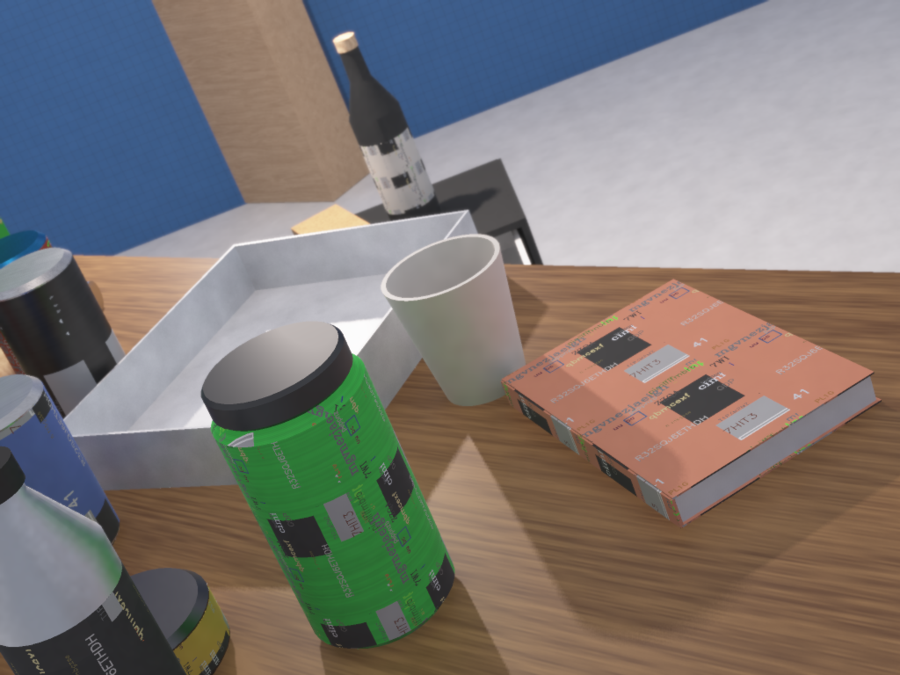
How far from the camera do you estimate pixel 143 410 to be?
40.54 inches

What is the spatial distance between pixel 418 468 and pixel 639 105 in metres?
2.795

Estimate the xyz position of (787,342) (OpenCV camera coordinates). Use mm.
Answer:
(178, 3, 785)

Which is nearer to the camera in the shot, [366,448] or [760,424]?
[366,448]

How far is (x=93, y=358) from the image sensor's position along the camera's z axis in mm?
1008

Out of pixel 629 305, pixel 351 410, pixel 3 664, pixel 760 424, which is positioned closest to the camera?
pixel 351 410

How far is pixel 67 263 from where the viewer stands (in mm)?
993

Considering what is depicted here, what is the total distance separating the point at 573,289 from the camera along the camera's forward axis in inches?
38.03

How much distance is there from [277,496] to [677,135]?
8.953ft

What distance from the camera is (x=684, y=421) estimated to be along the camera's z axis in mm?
756

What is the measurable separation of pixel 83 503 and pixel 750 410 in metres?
0.389

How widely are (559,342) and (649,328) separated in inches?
3.09

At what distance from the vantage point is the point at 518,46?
12.514 ft

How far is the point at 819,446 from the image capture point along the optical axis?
2.390 ft

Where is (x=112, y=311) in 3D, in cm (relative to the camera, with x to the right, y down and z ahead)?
(-27.9, -2.1, 122.8)

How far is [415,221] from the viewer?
3.442 feet

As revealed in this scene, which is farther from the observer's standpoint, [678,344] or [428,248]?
[428,248]
